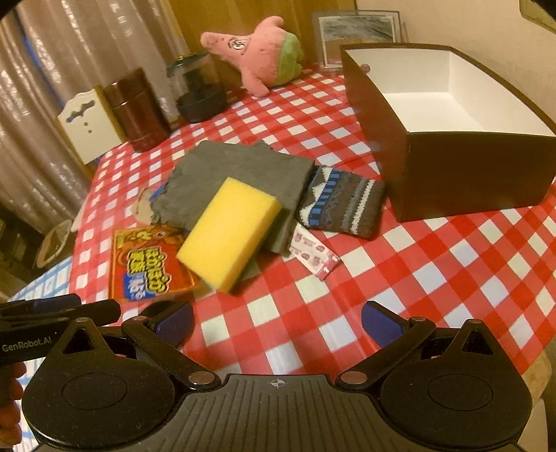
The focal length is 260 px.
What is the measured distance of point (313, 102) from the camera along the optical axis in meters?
0.475

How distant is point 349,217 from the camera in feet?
0.855

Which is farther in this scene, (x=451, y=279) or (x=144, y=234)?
(x=144, y=234)

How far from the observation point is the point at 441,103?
38.7 centimetres

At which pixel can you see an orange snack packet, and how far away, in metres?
(151, 266), 0.274 metres

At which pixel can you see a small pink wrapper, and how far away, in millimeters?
(313,256), 264 millimeters

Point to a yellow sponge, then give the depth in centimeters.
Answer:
[229,233], 25.8 centimeters

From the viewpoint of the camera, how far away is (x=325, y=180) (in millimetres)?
308

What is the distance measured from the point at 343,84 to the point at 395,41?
0.184 m

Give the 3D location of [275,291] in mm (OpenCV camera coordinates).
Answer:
(-2, 51, 261)

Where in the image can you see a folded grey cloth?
(238, 175)

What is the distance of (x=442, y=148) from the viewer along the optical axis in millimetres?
182

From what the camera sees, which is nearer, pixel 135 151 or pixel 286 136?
pixel 286 136

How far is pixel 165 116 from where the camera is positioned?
20.93 inches

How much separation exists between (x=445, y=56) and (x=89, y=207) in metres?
0.814

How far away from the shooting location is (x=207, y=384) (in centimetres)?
5.4

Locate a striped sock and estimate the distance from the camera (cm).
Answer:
[342, 205], 27.3 cm

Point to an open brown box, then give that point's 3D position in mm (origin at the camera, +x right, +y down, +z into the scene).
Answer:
[448, 146], at (148, -81, 178)

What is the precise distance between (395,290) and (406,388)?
195mm

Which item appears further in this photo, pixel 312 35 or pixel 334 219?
pixel 312 35

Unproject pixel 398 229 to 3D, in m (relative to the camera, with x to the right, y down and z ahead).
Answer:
(0.132, -0.013, 0.264)

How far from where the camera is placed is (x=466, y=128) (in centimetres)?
33.2

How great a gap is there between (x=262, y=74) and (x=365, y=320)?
22.48 inches
